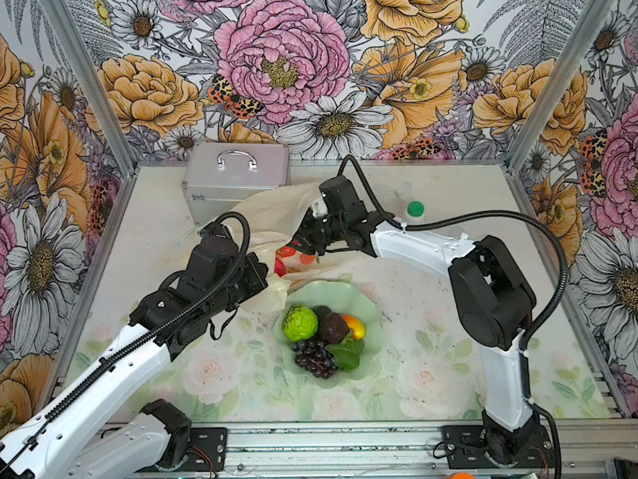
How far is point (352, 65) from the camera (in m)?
1.041
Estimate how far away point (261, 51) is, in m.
1.012
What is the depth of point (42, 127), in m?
0.879
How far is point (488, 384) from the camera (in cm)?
63.8
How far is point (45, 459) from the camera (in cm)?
40.3
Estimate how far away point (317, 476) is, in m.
0.731
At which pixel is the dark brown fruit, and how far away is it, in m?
(334, 328), 0.810 m
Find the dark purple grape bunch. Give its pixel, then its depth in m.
(311, 354), 0.795 m
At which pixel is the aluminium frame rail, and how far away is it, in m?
(592, 463), 0.741 m
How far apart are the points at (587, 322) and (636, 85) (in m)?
0.540
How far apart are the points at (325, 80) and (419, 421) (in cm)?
82.5
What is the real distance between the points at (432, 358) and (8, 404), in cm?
84.3
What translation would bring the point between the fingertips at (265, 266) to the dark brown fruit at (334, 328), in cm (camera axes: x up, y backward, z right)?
-12.9, -2.4, 13.6
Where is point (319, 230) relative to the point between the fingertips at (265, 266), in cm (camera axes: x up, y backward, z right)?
6.8, -3.6, 10.7
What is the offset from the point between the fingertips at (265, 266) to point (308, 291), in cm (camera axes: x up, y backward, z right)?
-7.7, -12.2, 8.3
